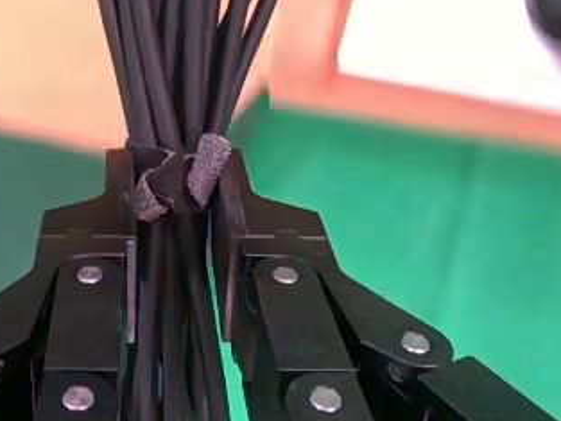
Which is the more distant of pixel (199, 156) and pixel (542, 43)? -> pixel (542, 43)
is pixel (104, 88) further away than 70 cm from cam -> No.
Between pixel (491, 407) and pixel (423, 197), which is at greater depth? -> pixel (423, 197)
